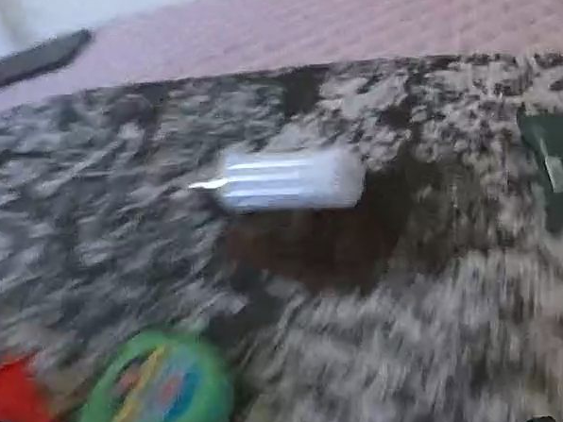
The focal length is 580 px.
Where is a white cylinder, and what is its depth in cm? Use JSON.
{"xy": [284, 178], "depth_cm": 28.1}
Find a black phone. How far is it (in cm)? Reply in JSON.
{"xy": [29, 59], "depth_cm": 58.5}
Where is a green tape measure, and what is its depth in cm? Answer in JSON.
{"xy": [157, 398], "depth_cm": 22.7}
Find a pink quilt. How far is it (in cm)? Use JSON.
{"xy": [379, 21], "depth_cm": 43.2}
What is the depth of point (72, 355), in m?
0.27
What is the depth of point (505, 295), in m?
0.24
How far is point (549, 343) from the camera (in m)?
0.22
